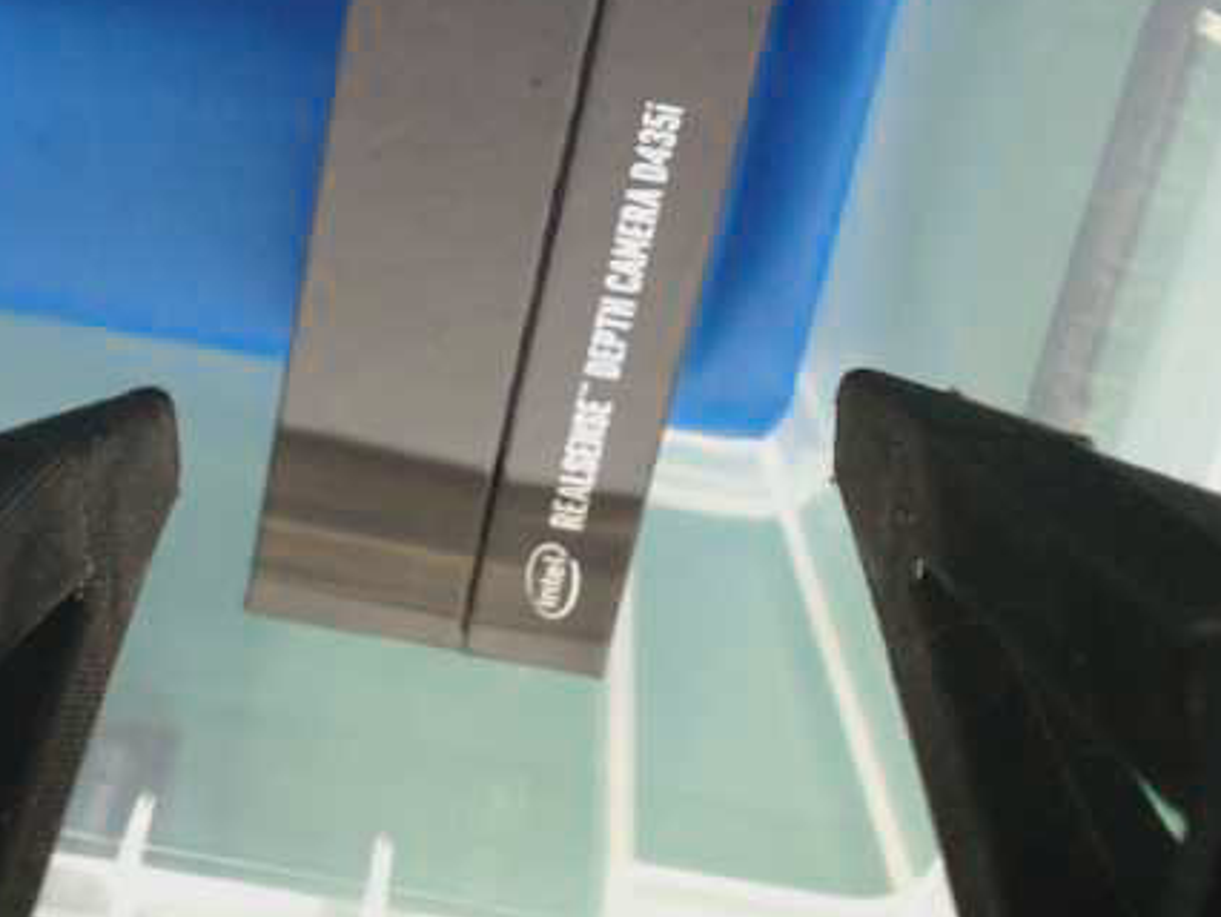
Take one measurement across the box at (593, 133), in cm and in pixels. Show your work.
True span ≈ 5.1 cm
Opposite edges: (336, 86), (734, 160)
Apparent span = √((734 − 336)² + (160 − 86)²) = 405 px
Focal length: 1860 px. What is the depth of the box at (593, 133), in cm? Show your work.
Distance from the camera = focal length × true span ÷ apparent span = 1860 × 5.1 ÷ 405 = 23.4 cm
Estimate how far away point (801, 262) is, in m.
0.34
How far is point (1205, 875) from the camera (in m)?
0.10
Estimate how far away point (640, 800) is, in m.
0.26
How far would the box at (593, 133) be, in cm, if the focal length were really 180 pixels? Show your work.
Distance from the camera = focal length × true span ÷ apparent span = 180 × 5.1 ÷ 405 = 2.3 cm
